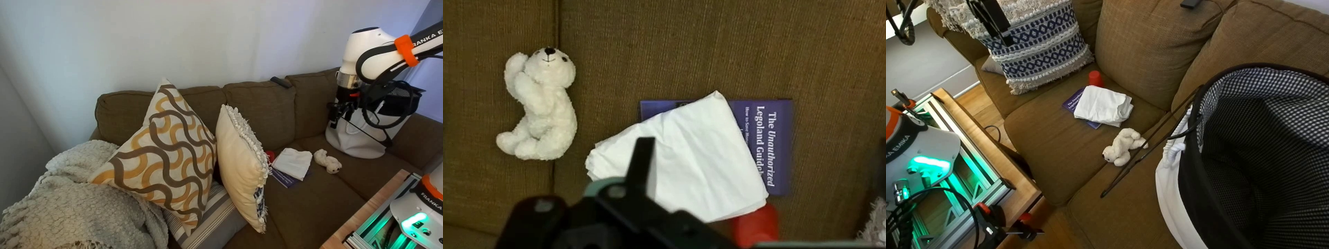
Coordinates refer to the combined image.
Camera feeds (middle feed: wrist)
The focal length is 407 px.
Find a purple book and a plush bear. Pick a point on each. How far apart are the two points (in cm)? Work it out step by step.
Purple book: pixel (780, 148), depth ≈ 62.2 cm
Plush bear: pixel (548, 115), depth ≈ 60.6 cm
Difference across the image ≈ 35.3 cm
Depth difference = 62.2 − 60.6 = 1.6 cm
Total distance = √(difference across the image² + depth difference²) = √(35.3² + 1.6²) = 35.3 cm
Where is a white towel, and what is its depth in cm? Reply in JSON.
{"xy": [711, 153], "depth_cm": 60.9}
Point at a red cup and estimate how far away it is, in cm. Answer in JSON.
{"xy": [758, 227], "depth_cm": 62.3}
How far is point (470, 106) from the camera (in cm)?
66.1
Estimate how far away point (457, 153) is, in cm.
68.6
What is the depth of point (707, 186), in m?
0.623
